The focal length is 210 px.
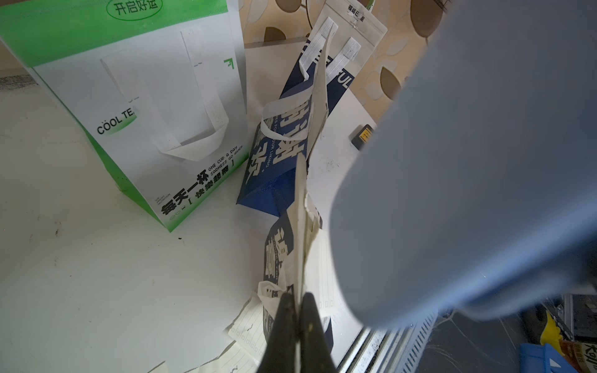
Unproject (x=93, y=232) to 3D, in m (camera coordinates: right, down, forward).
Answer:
(-0.304, 0.065, 0.309)

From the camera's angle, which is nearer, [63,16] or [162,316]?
[63,16]

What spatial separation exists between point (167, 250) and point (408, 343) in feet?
1.643

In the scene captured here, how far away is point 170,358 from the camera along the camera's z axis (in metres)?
0.290

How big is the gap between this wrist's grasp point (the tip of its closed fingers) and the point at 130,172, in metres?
0.239

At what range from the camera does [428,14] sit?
0.563m

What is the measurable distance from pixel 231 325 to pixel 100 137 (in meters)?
0.297

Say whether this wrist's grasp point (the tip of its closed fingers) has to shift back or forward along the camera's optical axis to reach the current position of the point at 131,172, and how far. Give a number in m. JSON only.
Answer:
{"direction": "forward", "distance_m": 0.137}

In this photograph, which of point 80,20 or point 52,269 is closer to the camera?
point 80,20

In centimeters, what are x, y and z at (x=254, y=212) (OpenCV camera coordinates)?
(-8.7, 5.0, 41.9)

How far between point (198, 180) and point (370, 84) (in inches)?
26.80

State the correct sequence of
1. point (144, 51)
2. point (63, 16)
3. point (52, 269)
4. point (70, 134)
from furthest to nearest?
1. point (70, 134)
2. point (52, 269)
3. point (144, 51)
4. point (63, 16)

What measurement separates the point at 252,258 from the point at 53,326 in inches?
10.14

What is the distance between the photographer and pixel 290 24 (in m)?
0.683

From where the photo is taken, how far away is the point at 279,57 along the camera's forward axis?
2.128ft

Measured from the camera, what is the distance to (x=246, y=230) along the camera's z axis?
1.311 ft

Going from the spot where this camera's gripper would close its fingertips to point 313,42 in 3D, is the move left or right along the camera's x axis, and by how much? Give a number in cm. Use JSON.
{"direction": "right", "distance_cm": 3.2}

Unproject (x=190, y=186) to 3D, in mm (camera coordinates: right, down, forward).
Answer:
(-165, 1, 322)

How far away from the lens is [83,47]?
16.7 cm

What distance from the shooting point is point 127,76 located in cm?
20.0

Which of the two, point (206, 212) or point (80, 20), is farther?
point (206, 212)

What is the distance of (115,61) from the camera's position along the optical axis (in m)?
0.188

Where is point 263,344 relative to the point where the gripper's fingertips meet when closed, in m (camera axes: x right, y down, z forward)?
(-0.056, 0.193, 0.246)

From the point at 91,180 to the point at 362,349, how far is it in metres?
0.551

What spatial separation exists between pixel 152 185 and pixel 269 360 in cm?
27.0

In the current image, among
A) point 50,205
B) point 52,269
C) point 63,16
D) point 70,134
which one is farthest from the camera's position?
point 70,134

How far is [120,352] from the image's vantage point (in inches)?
10.78
